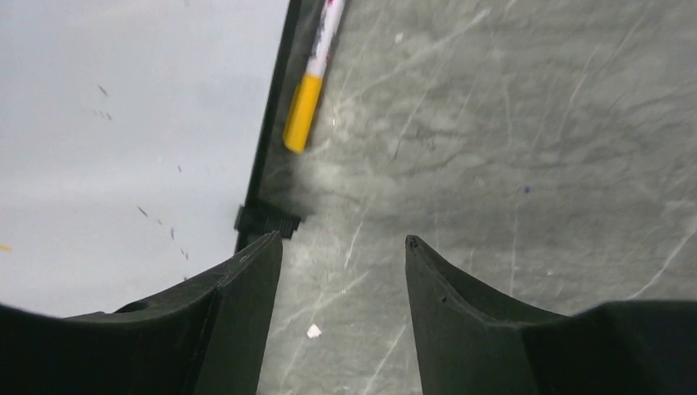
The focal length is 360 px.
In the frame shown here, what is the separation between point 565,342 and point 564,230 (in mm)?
175

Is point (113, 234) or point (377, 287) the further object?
point (377, 287)

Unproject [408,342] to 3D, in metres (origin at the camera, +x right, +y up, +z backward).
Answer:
(0.033, -0.090, -0.218)

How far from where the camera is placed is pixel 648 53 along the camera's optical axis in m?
0.17

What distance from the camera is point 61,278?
168 mm

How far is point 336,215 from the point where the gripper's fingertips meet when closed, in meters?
0.06

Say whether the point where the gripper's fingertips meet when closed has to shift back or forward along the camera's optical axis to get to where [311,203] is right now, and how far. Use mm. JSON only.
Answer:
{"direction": "forward", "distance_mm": 64}

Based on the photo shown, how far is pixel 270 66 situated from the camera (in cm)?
17.3

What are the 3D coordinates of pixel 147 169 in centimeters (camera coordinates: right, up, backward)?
(-9.8, 1.2, -16.8)

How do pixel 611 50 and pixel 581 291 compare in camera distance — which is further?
pixel 581 291

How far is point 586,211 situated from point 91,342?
0.21 m

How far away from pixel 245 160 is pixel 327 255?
0.08 meters

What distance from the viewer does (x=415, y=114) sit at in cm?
19.4

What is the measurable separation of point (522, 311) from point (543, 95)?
0.15 metres

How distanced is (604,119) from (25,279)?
29.0cm

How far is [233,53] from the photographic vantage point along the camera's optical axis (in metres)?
0.17

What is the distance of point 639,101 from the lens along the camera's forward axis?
17.5cm

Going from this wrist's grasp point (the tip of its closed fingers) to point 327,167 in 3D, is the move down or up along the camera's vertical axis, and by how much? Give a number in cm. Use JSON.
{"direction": "up", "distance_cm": 3.5}

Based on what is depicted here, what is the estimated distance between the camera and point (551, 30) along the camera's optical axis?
17.6 cm

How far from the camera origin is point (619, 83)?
6.88 inches

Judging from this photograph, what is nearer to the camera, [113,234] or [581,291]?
[113,234]

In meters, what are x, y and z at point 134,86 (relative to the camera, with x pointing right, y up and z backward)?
(-0.098, 0.049, -0.157)

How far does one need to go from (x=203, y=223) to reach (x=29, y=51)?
0.324ft

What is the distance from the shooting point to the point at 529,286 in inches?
7.86

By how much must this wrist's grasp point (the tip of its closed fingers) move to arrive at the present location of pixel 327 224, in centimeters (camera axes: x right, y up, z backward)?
(-1.1, 0.2, -6.4)
